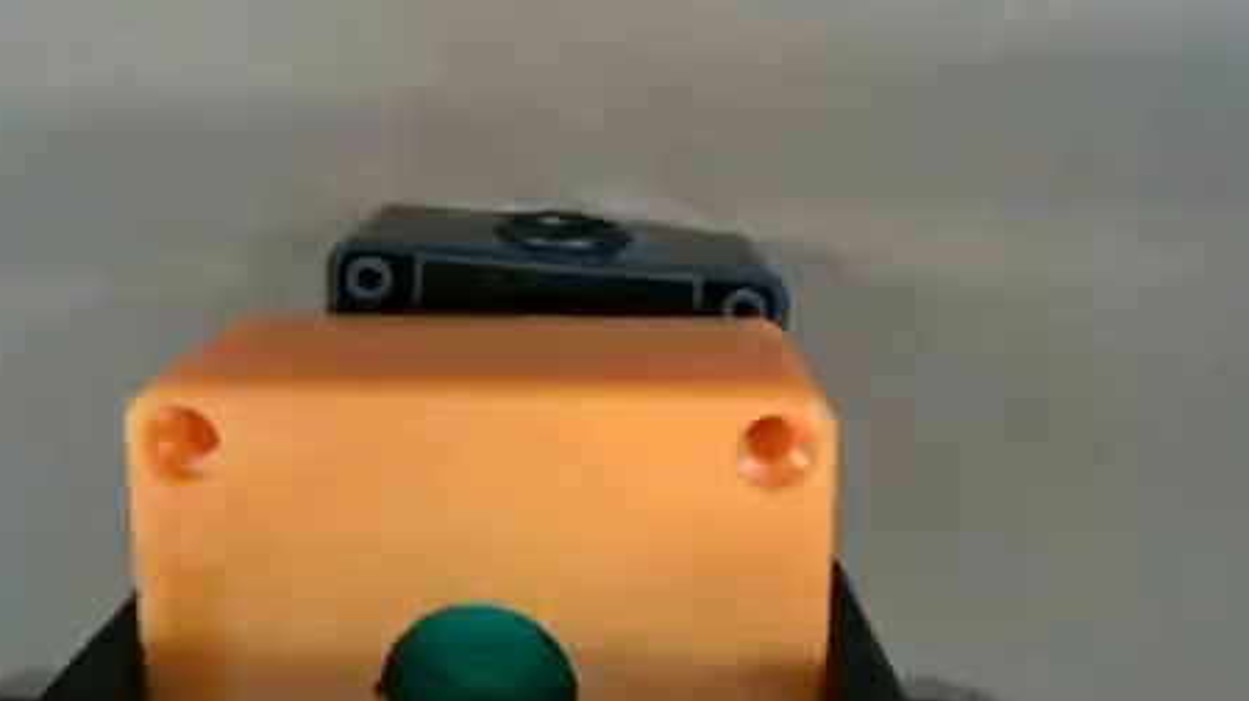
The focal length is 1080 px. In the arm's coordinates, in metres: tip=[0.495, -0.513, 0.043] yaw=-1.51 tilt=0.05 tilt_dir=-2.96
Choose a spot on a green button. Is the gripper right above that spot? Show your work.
Green button: at (477, 685)
Where the gripper would land: (506, 585)
Error right in the picture ≈ -0.001 m
Error up in the picture ≈ 0.008 m (measured parallel to the ground, though from here the point appears below the landing spot)
Picture right, in the arm's axes = (cos(yaw), sin(yaw)) = (cos(-1.51), sin(-1.51)) = (0.061, -0.998)
Picture up, in the arm's axes = (-sin(yaw), cos(yaw)) = (0.998, 0.061)
Move = error right · picture right + error up · picture up = -0.001 · (0.061, -0.998) + 0.008 · (0.998, 0.061) = (0.008, 0.001) m
New position = tip + move = (0.495, -0.513) + (0.008, 0.001) = (0.503, -0.512) m
Distance to move = √(0.008² + 0.001²) = 0.008 m
Lined up (within 0.02 m)? 0.008 < 0.02, so yes
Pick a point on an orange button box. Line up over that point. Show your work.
Orange button box: at (482, 510)
Where the gripper would land: (506, 585)
Error right in the picture ≈ 0.001 m
Error up in the picture ≈ 0.028 m
Picture right, in the arm's axes = (cos(yaw), sin(yaw)) = (cos(-1.51), sin(-1.51)) = (0.061, -0.998)
Picture up, in the arm's axes = (-sin(yaw), cos(yaw)) = (0.998, 0.061)
Move = error right · picture right + error up · picture up = 0.001 · (0.061, -0.998) + 0.028 · (0.998, 0.061) = (0.028, 0.001) m
New position = tip + move = (0.495, -0.513) + (0.028, 0.001) = (0.523, -0.512) m
Distance to move = √(0.028² + 0.001²) = 0.028 m
Already lined up (within 0.02 m)? 0.028 ≥ 0.02, so no
